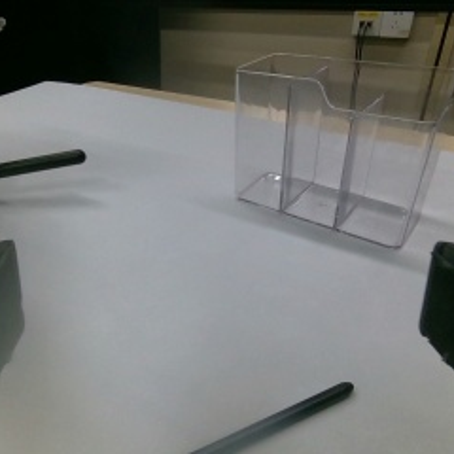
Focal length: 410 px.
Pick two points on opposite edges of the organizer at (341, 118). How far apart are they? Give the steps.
Physical size ≈ 11.9 cm
Opposite edges: (335, 230), (351, 60)
Size in the image = √((351 - 335)² + (230 - 60)²) = 171 px
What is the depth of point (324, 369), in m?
0.19
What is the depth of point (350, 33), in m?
1.34
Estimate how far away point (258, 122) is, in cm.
28.3
